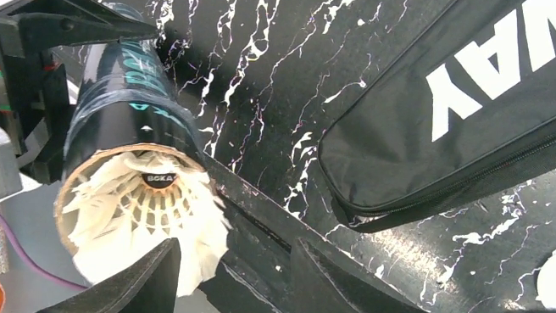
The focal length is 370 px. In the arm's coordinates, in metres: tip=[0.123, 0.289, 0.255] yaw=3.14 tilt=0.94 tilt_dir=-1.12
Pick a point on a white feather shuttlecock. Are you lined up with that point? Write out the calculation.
White feather shuttlecock: at (145, 213)
Where the gripper would land if lowered straight down: (360, 212)
Offset right in the image ≈ -0.039 m
Offset up in the image ≈ 0.014 m
Image right, in the arm's axes = (cos(yaw), sin(yaw)) = (cos(3.14), sin(3.14)) = (-1.000, 0.002)
Image up, in the arm's axes = (-sin(yaw), cos(yaw)) = (-0.002, -1.000)
Move = offset right × image right + offset up × image up = -0.039 × (-1.000, 0.002) + 0.014 × (-0.002, -1.000) = (0.039, -0.014) m
Target = tip + move = (0.123, 0.289) + (0.039, -0.014) = (0.162, 0.275) m
Distance to move = √(0.039² + (-0.014)²) = 0.041 m
Lined up (within 0.02 m)? 0.041 ≥ 0.02, so no
